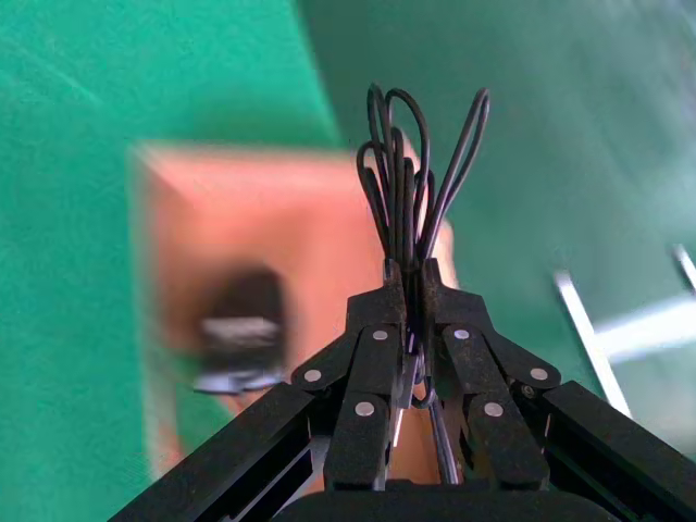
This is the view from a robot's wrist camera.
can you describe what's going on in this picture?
a black gripper is pinching a bundle of thin, dark looped cord in the middle of the view. behind it, out of focus, there's an orange-pink box-like thing with a dark object on the left, all over a green surface. a couple of thin pale sticks or strips show on the right.

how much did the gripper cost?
can't tell that from a photo.

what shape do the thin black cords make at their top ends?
they bend over into narrow, rounded loops.

Depth reading at the box at pixel (243, 196)? I need it in mm. Leave out the unit.
356

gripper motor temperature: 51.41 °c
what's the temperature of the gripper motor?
51.41 °c

